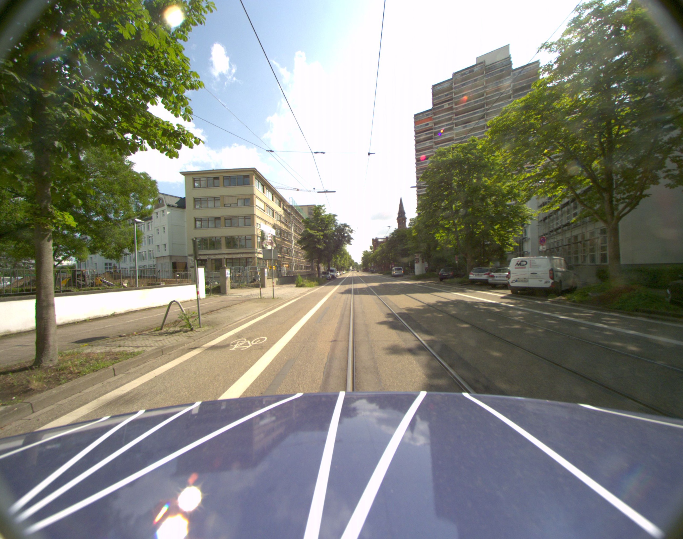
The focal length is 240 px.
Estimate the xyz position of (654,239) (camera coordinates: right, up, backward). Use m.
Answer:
(19.93, 2.11, -15.33)

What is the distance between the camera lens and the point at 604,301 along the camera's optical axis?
333 inches

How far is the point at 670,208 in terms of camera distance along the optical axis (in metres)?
15.0

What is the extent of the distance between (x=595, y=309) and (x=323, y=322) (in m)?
9.48

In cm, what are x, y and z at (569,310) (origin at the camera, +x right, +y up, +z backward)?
(827, -141, -877)

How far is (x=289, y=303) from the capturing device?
42.7 feet

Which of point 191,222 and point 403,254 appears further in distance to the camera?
point 403,254

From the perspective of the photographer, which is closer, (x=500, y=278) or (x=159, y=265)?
(x=500, y=278)

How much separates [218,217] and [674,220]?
5424 cm

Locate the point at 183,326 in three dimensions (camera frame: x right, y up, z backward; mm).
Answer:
(-5411, -1836, -8147)

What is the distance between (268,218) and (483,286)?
43.9 m

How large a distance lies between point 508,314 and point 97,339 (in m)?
12.3

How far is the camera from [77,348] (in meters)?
5.68

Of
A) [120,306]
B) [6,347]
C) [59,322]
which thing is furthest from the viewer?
[120,306]

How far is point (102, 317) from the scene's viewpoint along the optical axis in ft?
28.0

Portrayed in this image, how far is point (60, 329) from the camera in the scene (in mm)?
7310

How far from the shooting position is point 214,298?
15406mm

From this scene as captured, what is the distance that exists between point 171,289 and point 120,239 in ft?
21.0

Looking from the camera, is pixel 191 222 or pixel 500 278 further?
pixel 191 222

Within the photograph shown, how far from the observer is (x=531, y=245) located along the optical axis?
3323 centimetres

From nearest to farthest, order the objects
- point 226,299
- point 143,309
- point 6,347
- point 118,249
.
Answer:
1. point 6,347
2. point 143,309
3. point 226,299
4. point 118,249

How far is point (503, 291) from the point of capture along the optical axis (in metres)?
15.6

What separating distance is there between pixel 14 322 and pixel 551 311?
53.5ft
